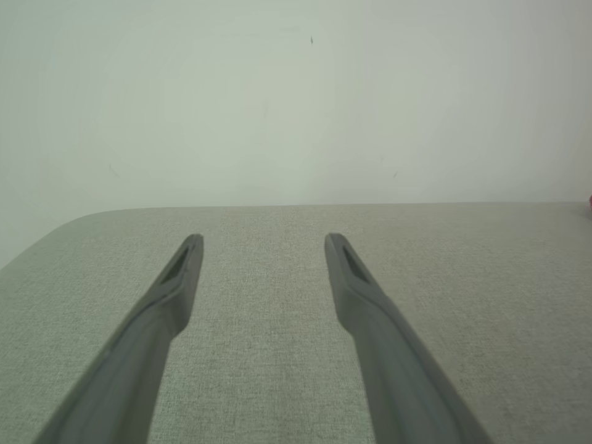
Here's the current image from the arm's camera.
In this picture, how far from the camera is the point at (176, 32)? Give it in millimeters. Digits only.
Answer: 518
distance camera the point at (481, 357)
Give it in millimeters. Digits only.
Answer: 242
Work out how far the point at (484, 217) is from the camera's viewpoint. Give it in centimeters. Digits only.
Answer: 46.7
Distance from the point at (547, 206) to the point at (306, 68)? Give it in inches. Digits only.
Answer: 18.5
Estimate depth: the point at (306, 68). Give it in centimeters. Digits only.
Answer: 57.0
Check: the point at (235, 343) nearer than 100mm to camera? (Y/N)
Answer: N
